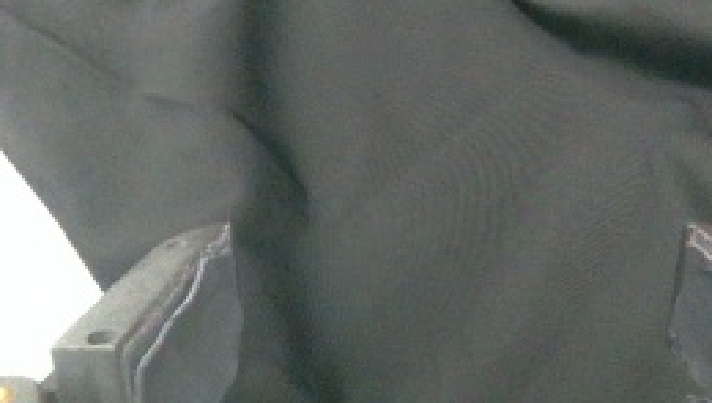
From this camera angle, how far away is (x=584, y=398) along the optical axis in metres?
0.128

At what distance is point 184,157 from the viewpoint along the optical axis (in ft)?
0.498

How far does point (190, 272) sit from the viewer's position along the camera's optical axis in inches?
3.31

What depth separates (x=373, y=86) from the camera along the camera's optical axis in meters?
0.166

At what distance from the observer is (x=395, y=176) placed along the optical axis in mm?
153

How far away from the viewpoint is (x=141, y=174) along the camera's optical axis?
0.149 metres

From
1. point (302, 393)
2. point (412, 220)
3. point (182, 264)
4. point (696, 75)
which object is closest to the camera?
point (182, 264)

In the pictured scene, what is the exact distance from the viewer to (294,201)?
0.148 m

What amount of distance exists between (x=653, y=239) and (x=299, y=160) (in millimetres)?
93

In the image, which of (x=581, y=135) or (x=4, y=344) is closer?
(x=4, y=344)

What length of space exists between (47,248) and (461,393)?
98 millimetres

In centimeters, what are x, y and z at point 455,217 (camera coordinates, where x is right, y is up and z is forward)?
(2.5, -0.4, 14.8)

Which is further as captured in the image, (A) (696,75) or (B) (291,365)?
(A) (696,75)

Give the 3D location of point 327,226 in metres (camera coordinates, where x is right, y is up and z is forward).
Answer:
(-0.007, -0.006, 0.145)

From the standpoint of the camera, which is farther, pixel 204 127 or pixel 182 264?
pixel 204 127

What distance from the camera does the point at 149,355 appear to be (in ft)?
0.230

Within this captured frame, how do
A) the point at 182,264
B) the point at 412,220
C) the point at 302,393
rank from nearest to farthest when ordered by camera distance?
1. the point at 182,264
2. the point at 302,393
3. the point at 412,220

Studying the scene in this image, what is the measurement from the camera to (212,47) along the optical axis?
0.169m

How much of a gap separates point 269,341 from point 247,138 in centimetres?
5.4

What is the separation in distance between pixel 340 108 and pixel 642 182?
0.084 metres

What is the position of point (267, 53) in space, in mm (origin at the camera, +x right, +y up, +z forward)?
(-24, 41, 169)

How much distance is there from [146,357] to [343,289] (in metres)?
0.072

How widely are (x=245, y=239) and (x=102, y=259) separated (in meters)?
0.032
